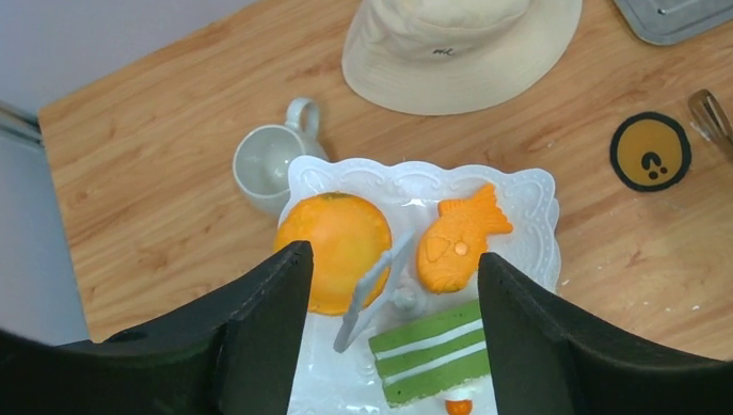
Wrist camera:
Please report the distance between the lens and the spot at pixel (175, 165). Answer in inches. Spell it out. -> Twenty-three inches.
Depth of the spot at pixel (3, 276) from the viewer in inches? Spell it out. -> Twenty-one inches.
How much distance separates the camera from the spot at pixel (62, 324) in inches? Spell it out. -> Twenty-three inches.
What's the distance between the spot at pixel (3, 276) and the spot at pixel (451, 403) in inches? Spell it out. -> Twenty-two inches.
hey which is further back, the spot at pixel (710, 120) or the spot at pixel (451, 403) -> The spot at pixel (710, 120).
